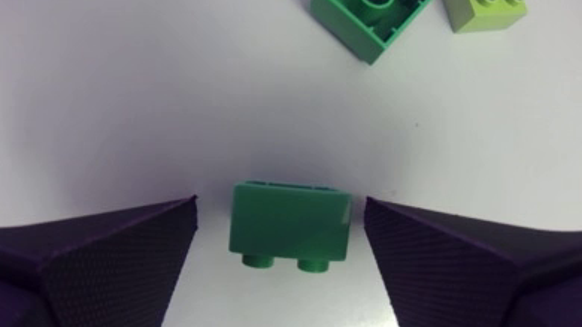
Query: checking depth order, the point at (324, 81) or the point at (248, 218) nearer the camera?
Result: the point at (248, 218)
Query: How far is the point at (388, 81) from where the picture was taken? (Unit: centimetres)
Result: 12.3cm
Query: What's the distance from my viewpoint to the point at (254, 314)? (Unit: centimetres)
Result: 11.9cm
